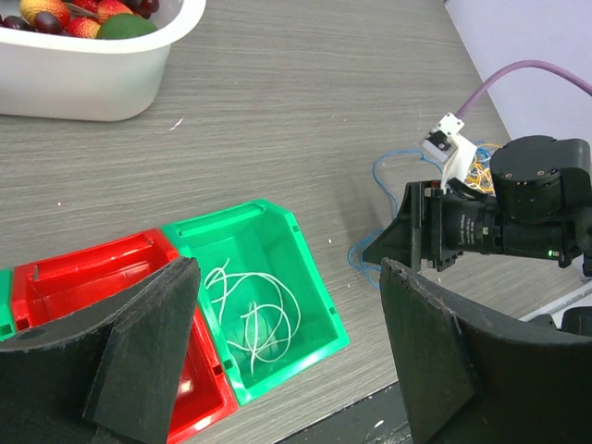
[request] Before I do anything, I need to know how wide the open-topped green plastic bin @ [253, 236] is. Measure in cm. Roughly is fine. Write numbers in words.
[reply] Eleven centimetres
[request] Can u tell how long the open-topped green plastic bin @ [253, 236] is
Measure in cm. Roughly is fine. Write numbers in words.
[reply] Eighteen centimetres
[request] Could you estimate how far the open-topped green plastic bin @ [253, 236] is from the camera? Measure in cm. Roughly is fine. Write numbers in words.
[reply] Forty-three centimetres
